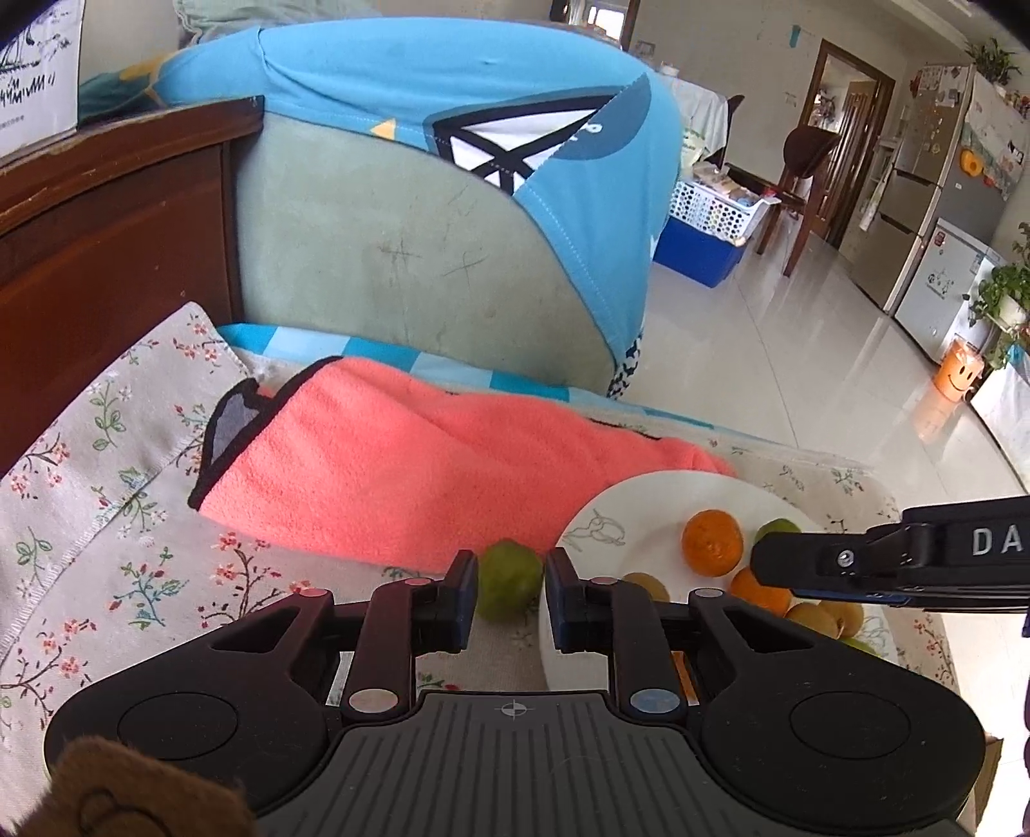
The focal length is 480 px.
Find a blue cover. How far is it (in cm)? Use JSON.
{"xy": [555, 117], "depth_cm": 23.3}
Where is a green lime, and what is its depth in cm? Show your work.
Location: (509, 568)
Opposite edges: (508, 620), (511, 540)
Span in pixels = √((511 − 508)² + (620 − 540)²) = 80 px
True span ≈ 3.4 cm
Depth = focal length × true span / span in pixels = 480 × 3.4 / 80 = 20.4 cm
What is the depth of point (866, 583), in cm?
10.9
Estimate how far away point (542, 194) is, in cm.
26.4
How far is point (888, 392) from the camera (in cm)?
133.2
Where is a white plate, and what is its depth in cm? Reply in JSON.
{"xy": [631, 527], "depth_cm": 23.0}
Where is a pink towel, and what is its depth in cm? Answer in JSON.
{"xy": [366, 463], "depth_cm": 21.4}
